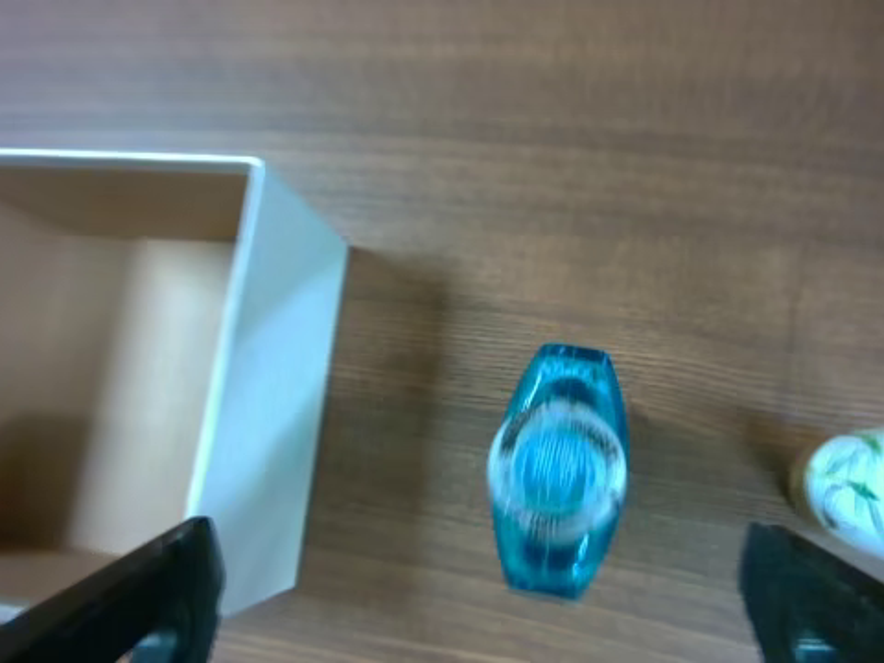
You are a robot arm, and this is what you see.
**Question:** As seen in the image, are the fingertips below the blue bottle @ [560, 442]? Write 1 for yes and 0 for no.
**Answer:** 1.

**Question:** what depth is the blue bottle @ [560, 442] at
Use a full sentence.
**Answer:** From the viewpoint of this photo, the blue bottle @ [560, 442] is 5.2in away.

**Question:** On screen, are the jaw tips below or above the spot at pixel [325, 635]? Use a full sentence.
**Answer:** In the photo, the jaw tips are above the spot at pixel [325, 635].

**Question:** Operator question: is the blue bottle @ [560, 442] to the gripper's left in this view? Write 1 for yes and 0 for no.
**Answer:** 0

